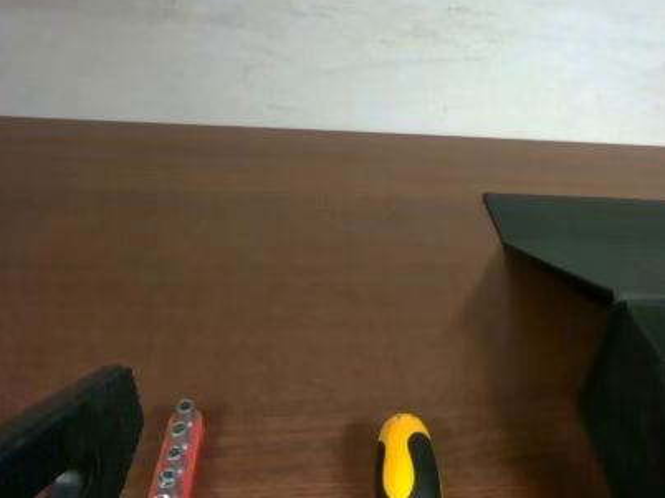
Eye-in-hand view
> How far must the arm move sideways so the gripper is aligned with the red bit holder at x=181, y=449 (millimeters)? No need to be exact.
left: 101 mm
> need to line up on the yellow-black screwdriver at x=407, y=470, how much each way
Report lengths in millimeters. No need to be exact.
right: 5 mm, down: 137 mm
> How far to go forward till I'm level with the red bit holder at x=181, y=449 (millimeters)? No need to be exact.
102 mm
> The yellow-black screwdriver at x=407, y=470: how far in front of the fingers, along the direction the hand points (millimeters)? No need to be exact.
88 mm
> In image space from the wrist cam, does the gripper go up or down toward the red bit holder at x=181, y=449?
down
